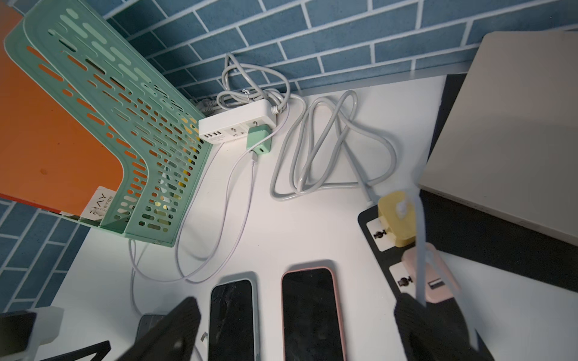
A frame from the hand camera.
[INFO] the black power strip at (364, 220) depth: 24.6 cm.
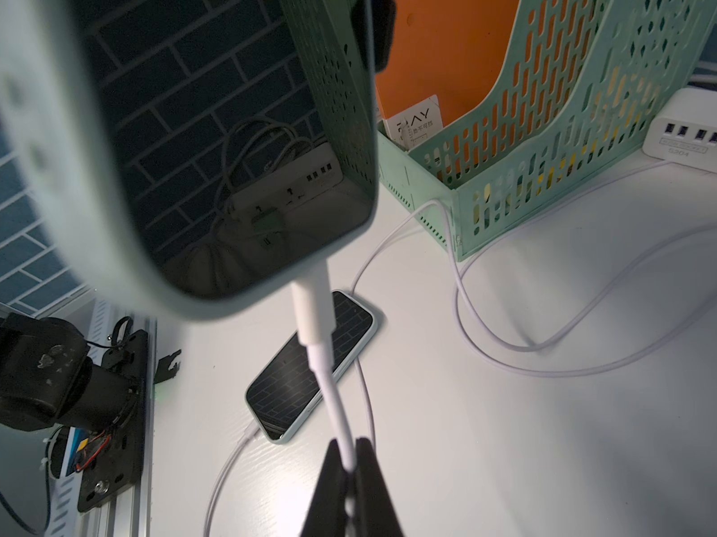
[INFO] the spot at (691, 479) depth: 19.2 cm.
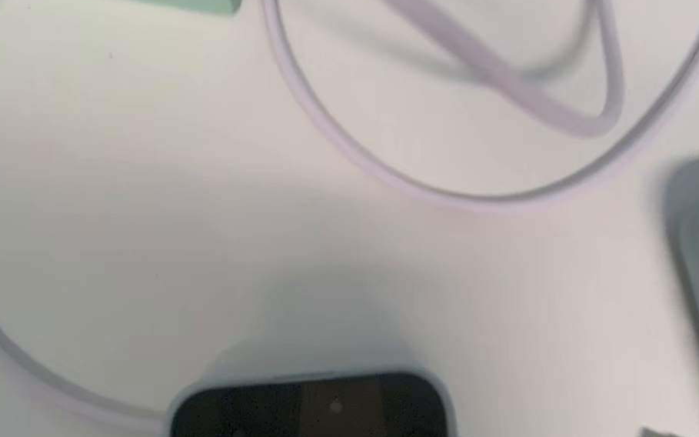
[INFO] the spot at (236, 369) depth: 13.6 cm.
